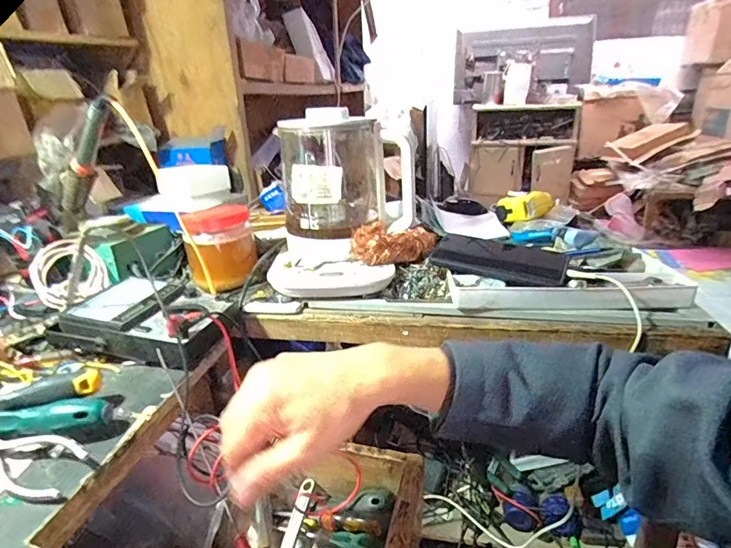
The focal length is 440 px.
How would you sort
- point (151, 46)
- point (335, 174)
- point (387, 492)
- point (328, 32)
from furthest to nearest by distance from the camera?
point (328, 32) > point (151, 46) > point (335, 174) > point (387, 492)

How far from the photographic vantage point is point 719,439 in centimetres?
24.9

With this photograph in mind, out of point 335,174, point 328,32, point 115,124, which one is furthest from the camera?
point 328,32

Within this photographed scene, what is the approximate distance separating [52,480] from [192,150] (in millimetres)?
807

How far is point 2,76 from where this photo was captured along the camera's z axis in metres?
0.618

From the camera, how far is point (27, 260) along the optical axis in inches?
23.53

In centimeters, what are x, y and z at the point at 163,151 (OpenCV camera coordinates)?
(-45.9, -27.8, 100.3)

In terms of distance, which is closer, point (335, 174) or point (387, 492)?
point (387, 492)

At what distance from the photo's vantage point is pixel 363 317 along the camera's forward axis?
21.41 inches

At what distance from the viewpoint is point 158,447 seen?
0.522 m

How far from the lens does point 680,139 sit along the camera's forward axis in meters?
2.346

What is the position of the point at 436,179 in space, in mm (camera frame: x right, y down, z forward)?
(424, -566, 2659)

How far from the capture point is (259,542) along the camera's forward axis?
447 mm

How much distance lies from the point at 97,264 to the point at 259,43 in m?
0.779

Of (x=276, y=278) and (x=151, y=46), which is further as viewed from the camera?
(x=151, y=46)

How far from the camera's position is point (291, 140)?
0.610 meters

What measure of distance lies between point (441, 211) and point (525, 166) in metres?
2.212

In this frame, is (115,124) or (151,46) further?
(151,46)

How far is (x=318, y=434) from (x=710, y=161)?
2530 millimetres

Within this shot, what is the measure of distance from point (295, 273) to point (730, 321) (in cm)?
162.2

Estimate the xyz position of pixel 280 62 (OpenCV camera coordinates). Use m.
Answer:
(-0.247, -0.618, 1.288)

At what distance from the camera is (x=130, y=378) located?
1.544 feet

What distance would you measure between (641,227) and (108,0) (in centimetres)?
221.5
